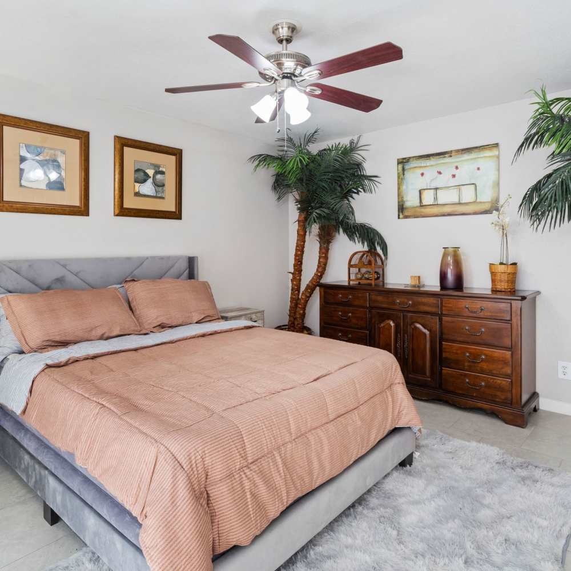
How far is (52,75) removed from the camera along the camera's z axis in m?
2.85

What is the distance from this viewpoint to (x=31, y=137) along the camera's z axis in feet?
9.62

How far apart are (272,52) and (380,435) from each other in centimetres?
229

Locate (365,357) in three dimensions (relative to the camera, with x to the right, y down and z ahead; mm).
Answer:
(441, 397, 2285)

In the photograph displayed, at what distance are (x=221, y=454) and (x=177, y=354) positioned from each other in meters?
1.11

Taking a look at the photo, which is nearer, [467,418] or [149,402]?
[149,402]

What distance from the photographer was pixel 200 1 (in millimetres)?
2004

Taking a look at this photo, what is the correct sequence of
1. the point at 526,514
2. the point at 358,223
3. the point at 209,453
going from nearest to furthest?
the point at 209,453
the point at 526,514
the point at 358,223

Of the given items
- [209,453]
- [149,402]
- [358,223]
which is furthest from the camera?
[358,223]

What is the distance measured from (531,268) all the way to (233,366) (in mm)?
2637

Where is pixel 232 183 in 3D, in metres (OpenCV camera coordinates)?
(-0.55, -1.06, 4.31)

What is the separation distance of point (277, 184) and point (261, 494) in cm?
368

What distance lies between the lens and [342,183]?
4129 mm

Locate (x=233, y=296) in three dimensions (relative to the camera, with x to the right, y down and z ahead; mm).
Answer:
(-550, 117, 4371)

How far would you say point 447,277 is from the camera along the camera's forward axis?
11.5ft

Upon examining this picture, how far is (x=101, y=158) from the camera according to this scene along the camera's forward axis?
3.31 m

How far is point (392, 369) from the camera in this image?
91.4 inches

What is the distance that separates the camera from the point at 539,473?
92.4 inches

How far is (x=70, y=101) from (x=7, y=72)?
1.39 ft

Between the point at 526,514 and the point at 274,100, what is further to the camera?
the point at 274,100

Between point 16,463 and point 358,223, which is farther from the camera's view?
point 358,223

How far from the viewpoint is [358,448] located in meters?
1.94

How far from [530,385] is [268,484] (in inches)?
105
